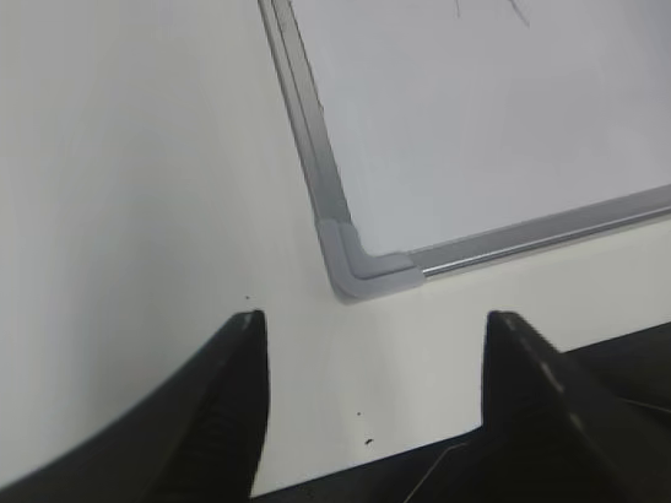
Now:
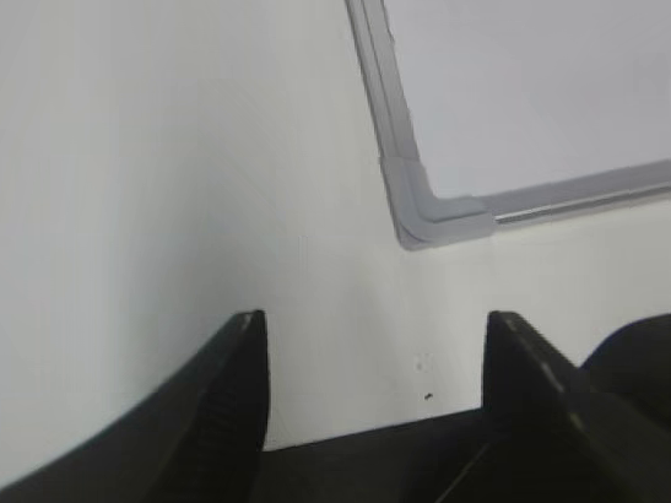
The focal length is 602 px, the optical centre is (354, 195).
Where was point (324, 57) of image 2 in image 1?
[258, 124]
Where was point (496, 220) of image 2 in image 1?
[424, 273]
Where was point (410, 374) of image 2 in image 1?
[351, 423]
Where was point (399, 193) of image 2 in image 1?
[333, 253]
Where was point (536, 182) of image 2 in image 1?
[458, 235]
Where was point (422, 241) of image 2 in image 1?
[356, 297]
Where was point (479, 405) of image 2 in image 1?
[415, 447]
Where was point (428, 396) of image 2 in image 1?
[368, 442]
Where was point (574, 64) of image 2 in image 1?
[487, 124]
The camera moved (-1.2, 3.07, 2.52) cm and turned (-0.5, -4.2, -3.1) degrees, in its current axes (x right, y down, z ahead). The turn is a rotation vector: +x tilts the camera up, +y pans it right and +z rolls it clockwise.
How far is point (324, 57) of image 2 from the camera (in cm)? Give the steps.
In image 1: (258, 124)
Lens distortion: small
Without the rotation = (258, 124) rotated by (0.5, 4.2, 3.1) degrees = (307, 115)
Parallax in y = 115 - 57 = 58 px
Pixels from centre = 115 - 195 = -80 px
Depth = (focal length × move down - pixels from centre × move ahead) / parallax = (602 × 3.07 - (-80) × 2.52) / 58 = (1848.14 - (-201.6)) / 58 = 2049.74 / 58 = 35.3 cm
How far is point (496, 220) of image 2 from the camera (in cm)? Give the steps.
In image 1: (424, 273)
Lens distortion: small
Without the rotation = (424, 273) rotated by (0.5, 4.2, 3.1) degrees = (465, 273)
Parallax in y = 273 - 220 = 53 px
Pixels from centre = 273 - 195 = 78 px
Depth = (focal length × move down - pixels from centre × move ahead) / parallax = (602 × 3.07 - 78 × 2.52) / 53 = (1848.14 - 196.56) / 53 = 1651.58 / 53 = 31.2 cm
